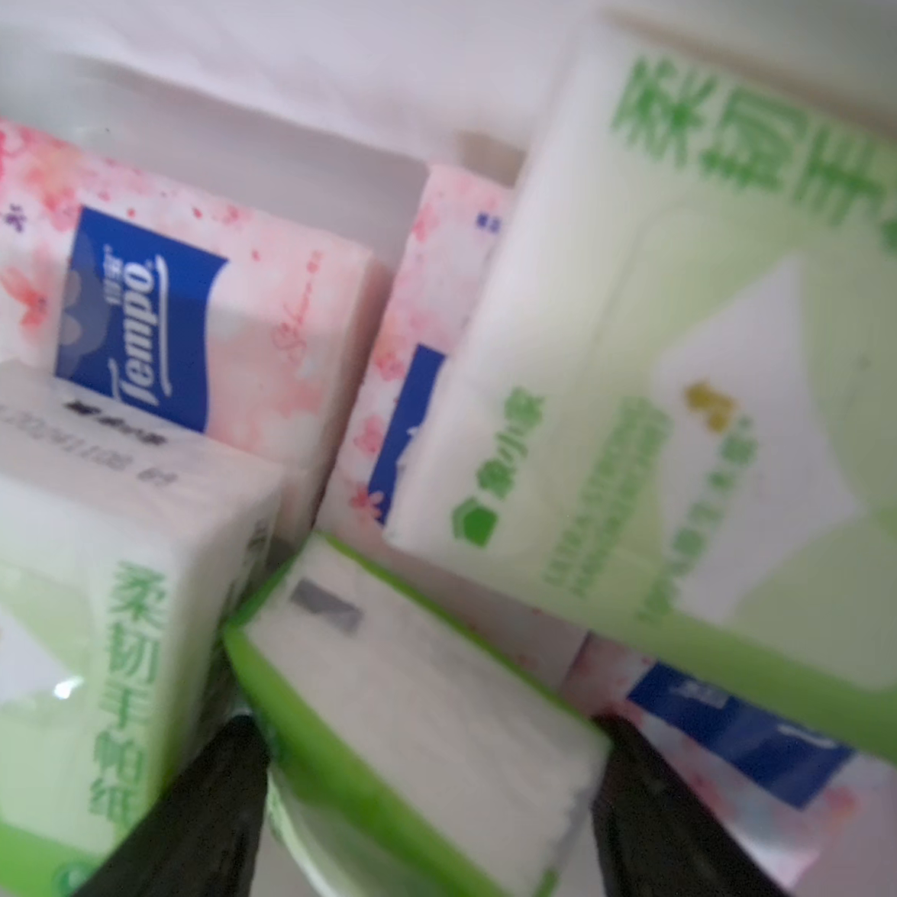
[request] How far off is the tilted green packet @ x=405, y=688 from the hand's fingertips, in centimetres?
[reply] roughly 2.6 cm
